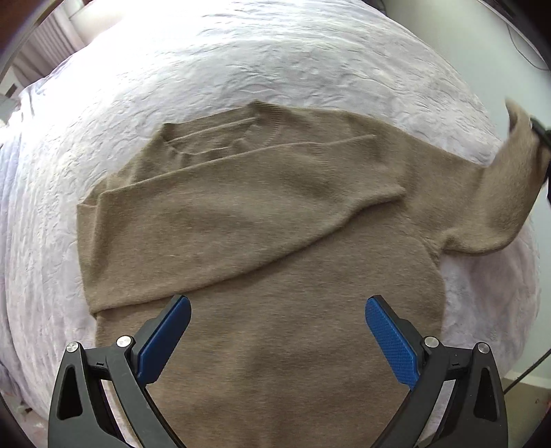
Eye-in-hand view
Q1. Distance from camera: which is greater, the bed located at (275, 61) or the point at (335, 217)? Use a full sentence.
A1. Between the bed located at (275, 61) and the point at (335, 217), the object deeper in the scene is the bed located at (275, 61).

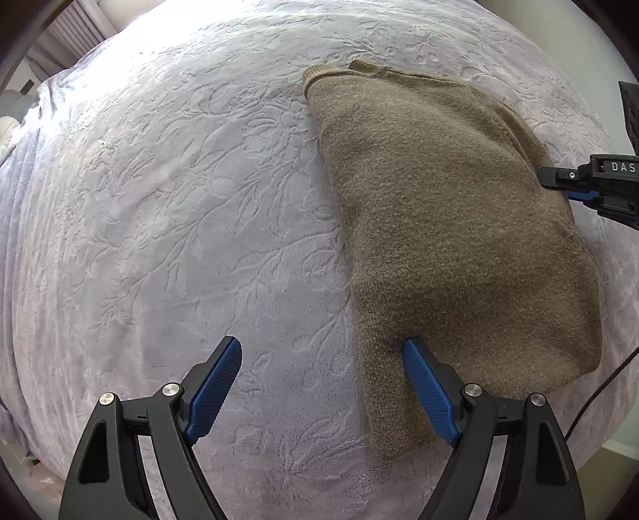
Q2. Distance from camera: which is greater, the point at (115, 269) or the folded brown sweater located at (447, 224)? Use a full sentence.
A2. Between the point at (115, 269) and the folded brown sweater located at (447, 224), the object deeper in the scene is the point at (115, 269).

